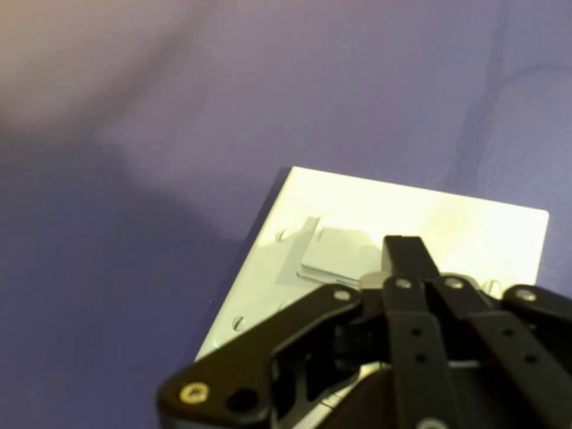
* **nearest pick (the light switch @ (341, 249), point (121, 115)):** light switch @ (341, 249)
* **point (559, 199) camera range (m):** 0.178
* **the plate @ (370, 194) distance from viewpoint (m):** 0.209
* **larger camera distance point (320, 119) or point (348, 334):** point (320, 119)
* **depth to point (60, 52) (m):** 0.391
* **point (360, 163)/point (58, 222) farther from lens:** point (58, 222)
